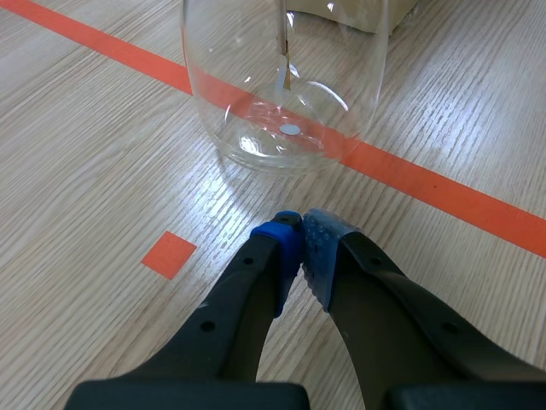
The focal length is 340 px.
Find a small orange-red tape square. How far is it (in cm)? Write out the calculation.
Pixel: (171, 251)
Opposite edges: (156, 270), (181, 238)
Size in the image = √((181 - 156)² + (270 - 238)²) = 41 px
Real size ≈ 1.9 cm
Depth = focal length · real size / size in the image = 340 · 1.9 / 41 = 15.8 cm
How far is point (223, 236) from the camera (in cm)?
16.6
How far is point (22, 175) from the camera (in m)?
0.199
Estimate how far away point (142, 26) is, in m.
0.269
